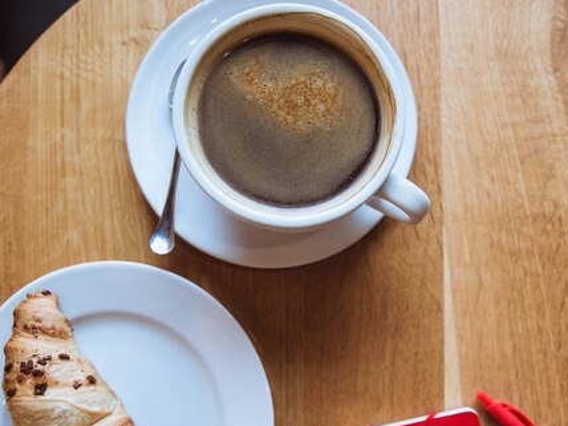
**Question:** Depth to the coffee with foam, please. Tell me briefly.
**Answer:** 25.4 in or so.

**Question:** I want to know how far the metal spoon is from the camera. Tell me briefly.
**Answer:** About 25.7 in.

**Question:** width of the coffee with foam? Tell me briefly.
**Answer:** 4.0 in wide.

